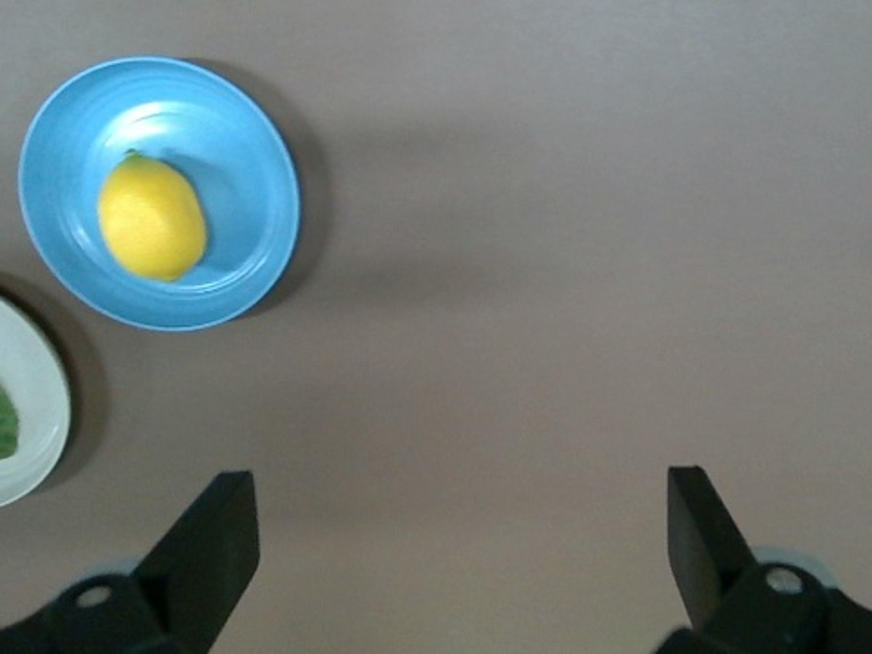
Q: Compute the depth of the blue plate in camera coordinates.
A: approximately 50.3 cm
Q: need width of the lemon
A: approximately 8.1 cm
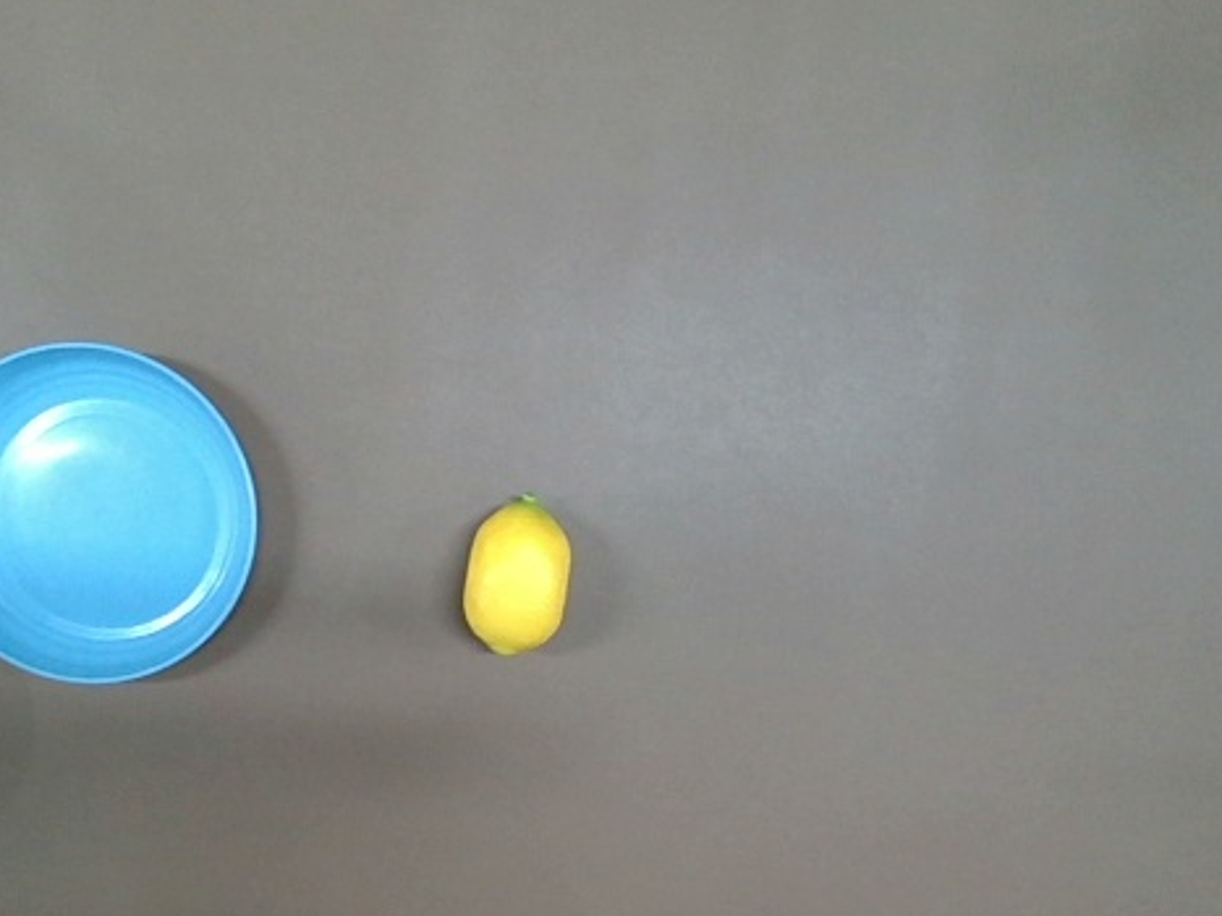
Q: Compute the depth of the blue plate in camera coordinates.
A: approximately 60.2 cm
